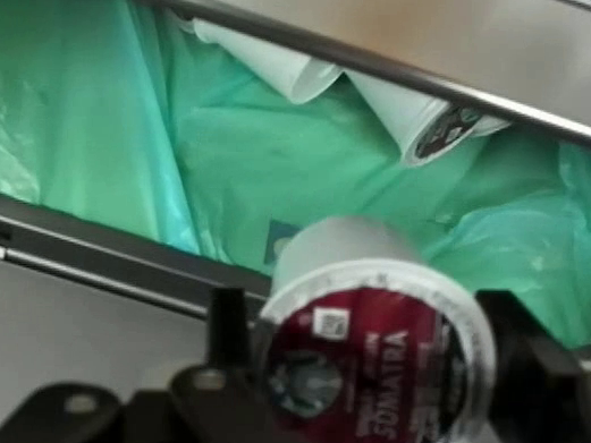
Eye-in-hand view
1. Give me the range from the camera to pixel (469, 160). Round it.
about 13 in
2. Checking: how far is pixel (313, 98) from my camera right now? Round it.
about 13 in
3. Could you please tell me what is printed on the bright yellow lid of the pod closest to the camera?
The lid of the closest pod is actually dark red rather than yellow, and it has the word "Sumatra" and a round logo printed on it.
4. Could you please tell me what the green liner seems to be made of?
It seems to be made of thin, translucent plastic.
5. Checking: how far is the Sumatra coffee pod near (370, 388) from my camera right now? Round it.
about 6 in
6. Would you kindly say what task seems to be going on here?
The gripper seems to be moving a coffee pod into or out of a lined drawer or bin.
